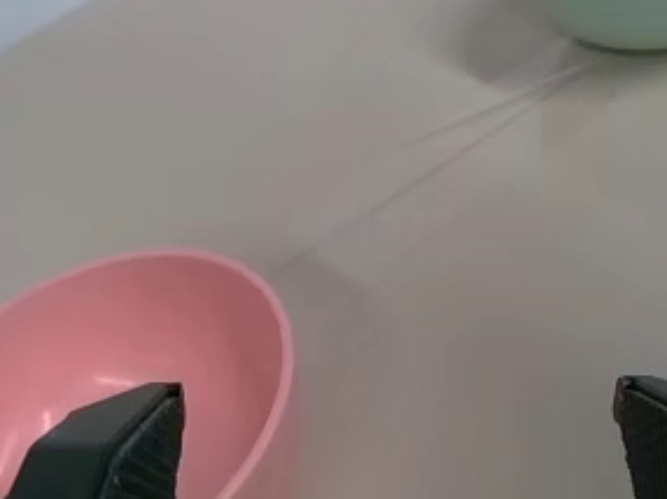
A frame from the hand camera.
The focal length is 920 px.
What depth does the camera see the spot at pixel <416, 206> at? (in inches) 14.0in.
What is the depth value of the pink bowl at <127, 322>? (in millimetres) 310mm.
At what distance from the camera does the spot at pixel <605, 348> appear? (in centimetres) 27.0cm.
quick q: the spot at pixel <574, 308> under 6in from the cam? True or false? False.
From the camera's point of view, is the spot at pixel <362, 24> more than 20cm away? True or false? True.
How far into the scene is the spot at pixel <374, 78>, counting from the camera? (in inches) 17.4in.
